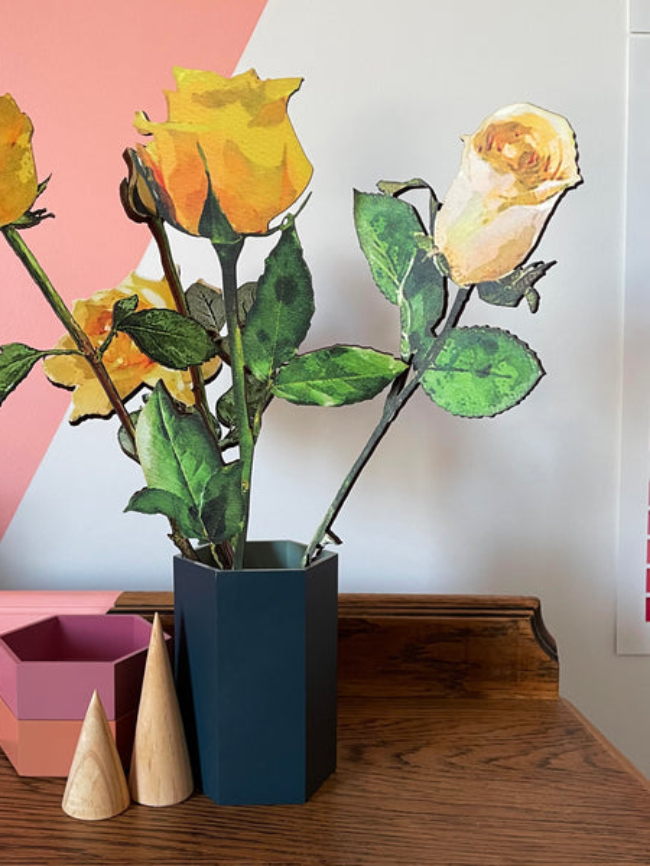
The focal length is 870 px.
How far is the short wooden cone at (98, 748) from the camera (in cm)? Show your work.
Edge pixels: (97, 691), (70, 817)
Physical span ≈ 8.9 cm
Apparent span = √((97 − 70)² + (817 − 691)²) = 129 px
Depth = focal length × physical span ÷ apparent span = 870 × 8.9 ÷ 129 = 60.0 cm
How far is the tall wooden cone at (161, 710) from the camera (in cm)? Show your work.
Edge pixels: (158, 614), (158, 807)
Physical span ≈ 13.6 cm
Apparent span = 807 − 614 = 193 px
Depth = focal length × physical span ÷ apparent span = 870 × 13.6 ÷ 193 = 61.3 cm
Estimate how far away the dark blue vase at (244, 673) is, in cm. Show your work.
Edge pixels: (256, 540), (254, 805)
Physical span ≈ 18.2 cm
Apparent span = √((256 − 254)² + (805 − 540)²) = 265 px
Depth = focal length × physical span ÷ apparent span = 870 × 18.2 ÷ 265 = 59.8 cm
